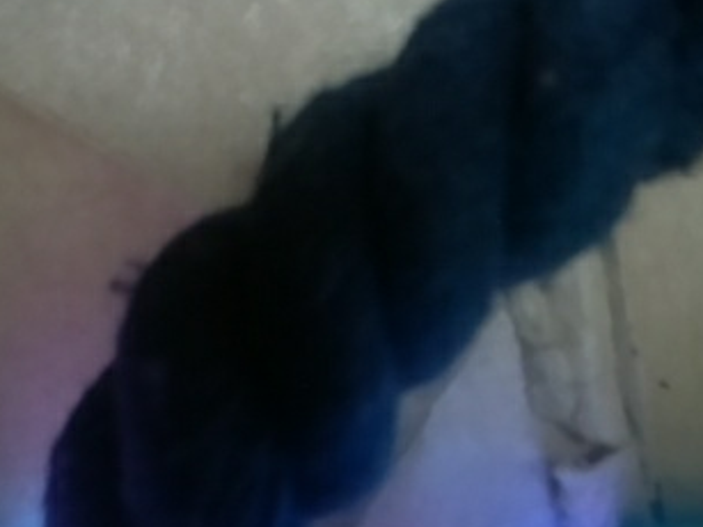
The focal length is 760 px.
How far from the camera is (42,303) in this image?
0.248 feet

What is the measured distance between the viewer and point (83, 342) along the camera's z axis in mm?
76

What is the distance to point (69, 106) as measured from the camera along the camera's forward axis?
0.076m

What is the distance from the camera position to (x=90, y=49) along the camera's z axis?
0.250 ft

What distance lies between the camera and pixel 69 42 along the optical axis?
0.076 metres

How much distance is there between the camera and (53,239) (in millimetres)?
76

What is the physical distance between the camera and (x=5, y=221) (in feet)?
0.245

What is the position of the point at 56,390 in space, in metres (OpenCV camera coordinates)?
(-0.031, 0.013, 0.076)

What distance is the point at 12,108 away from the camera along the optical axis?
0.245ft

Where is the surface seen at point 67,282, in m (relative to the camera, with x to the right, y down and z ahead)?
(-0.029, 0.002, 0.076)
